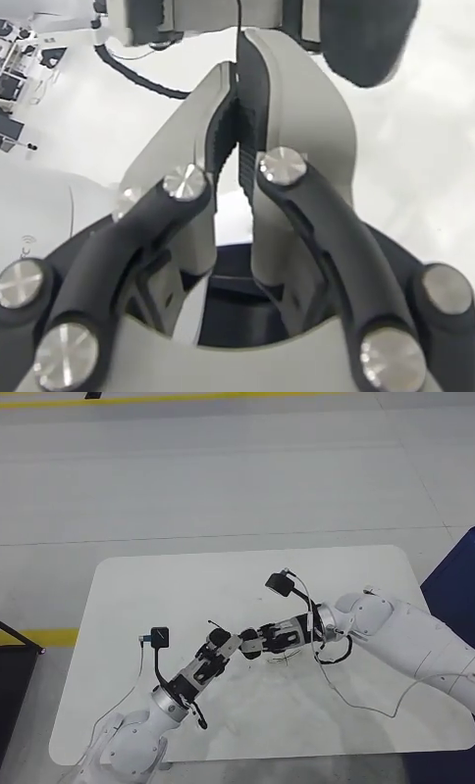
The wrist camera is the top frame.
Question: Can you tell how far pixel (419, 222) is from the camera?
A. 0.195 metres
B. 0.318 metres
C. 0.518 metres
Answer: B. 0.318 metres

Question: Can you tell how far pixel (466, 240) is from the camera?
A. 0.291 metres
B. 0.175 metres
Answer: A. 0.291 metres

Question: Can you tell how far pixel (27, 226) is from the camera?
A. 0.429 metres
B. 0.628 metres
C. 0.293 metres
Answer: A. 0.429 metres

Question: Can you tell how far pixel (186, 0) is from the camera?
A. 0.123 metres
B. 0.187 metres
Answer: B. 0.187 metres

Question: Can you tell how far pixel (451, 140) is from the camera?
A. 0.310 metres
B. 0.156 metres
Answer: A. 0.310 metres

